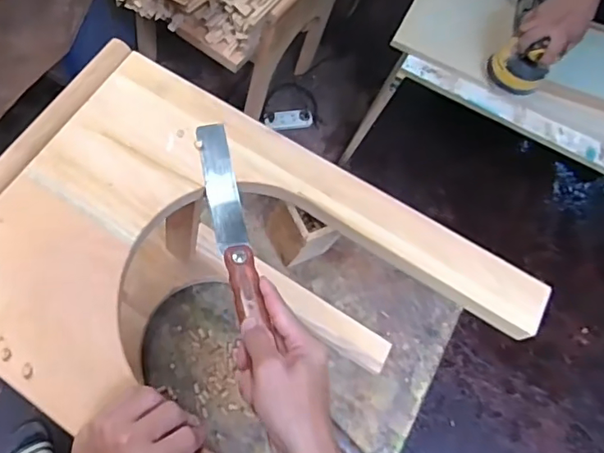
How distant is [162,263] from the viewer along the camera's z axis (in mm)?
968

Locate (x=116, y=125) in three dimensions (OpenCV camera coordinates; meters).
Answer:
(-0.212, -0.116, 0.563)

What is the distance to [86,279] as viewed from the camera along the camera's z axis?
50.3 centimetres

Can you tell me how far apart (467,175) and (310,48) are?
664mm

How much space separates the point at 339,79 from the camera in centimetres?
193.4

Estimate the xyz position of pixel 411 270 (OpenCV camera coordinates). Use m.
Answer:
(0.109, 0.042, 0.607)

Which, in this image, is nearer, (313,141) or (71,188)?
(71,188)

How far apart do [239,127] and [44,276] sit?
0.271m

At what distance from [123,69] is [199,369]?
57.4 centimetres

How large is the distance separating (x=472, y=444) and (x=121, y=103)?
1403 mm

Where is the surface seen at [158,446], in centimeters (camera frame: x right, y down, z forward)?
(-11.7, 17.4, 42.9)

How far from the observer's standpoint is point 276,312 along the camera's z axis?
19.53 inches

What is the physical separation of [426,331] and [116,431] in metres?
0.752

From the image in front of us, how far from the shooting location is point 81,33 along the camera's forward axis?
1379 mm

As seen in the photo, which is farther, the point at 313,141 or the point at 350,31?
the point at 350,31

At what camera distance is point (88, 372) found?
1.566 ft

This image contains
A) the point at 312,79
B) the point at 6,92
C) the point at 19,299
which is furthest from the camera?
the point at 312,79

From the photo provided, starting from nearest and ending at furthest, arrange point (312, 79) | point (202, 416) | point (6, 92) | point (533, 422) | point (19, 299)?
point (19, 299) → point (202, 416) → point (6, 92) → point (533, 422) → point (312, 79)

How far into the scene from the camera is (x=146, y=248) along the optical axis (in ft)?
3.134

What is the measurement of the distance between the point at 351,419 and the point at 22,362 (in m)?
0.668

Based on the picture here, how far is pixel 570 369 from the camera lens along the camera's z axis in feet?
5.719

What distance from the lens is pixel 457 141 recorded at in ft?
5.995

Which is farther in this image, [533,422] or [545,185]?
[545,185]
